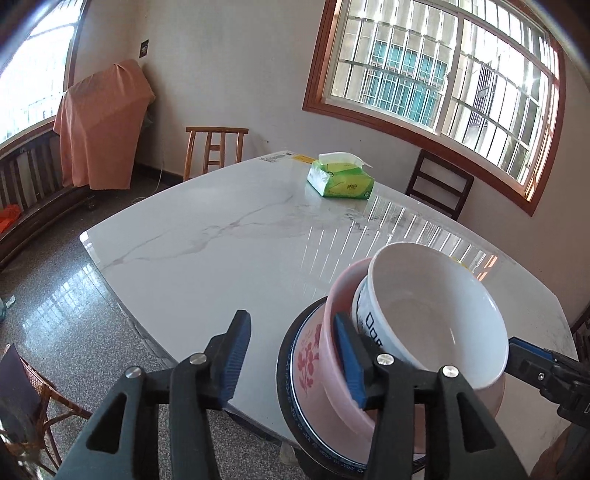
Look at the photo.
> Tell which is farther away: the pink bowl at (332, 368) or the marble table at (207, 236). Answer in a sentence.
Checking the pink bowl at (332, 368) against the marble table at (207, 236), the farther from the camera turns out to be the marble table.
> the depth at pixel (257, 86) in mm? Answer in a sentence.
From where the picture was taken, pixel (257, 86) is about 1111 millimetres away.
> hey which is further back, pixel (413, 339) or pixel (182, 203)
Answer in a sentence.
Between pixel (413, 339) and pixel (182, 203), the greater distance from the camera belongs to pixel (182, 203).
